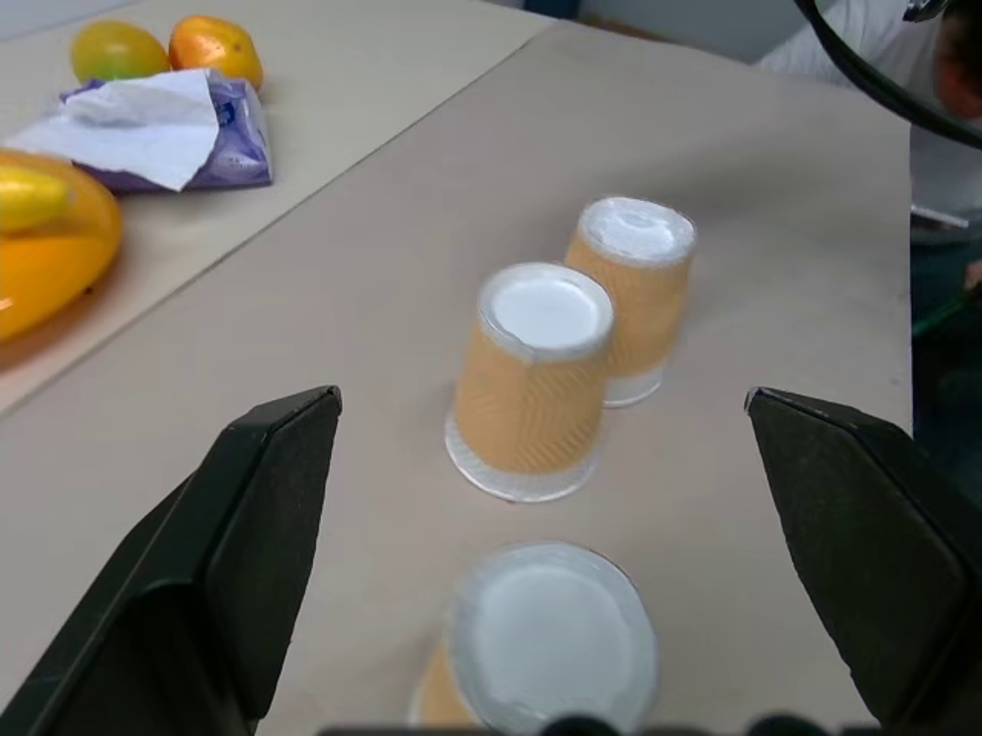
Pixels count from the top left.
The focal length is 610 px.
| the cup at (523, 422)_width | 5.7 centimetres. |
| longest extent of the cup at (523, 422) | 10.1 centimetres. |
